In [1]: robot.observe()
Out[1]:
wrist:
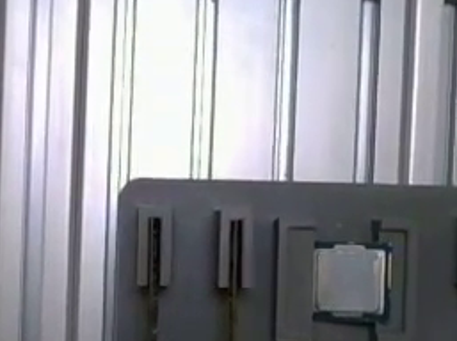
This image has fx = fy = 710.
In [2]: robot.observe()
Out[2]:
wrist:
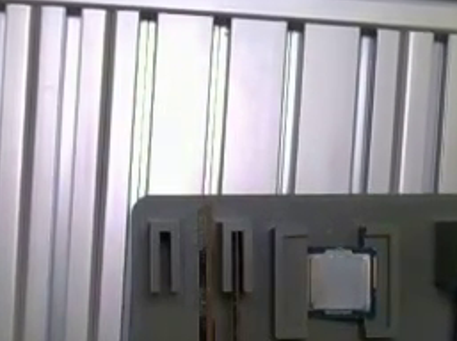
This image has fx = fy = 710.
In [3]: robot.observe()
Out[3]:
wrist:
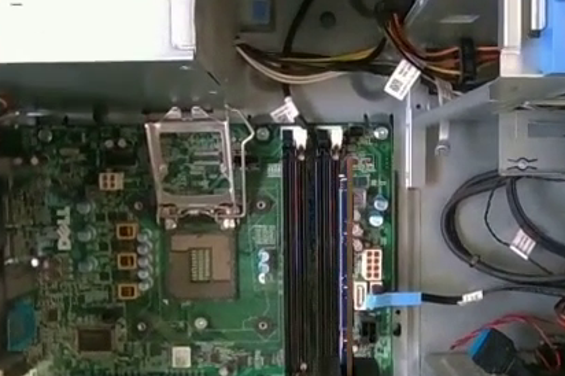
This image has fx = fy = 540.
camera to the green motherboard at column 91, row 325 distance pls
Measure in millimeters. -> 332 mm.
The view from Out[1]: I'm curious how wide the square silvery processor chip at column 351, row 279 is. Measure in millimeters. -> 33 mm.
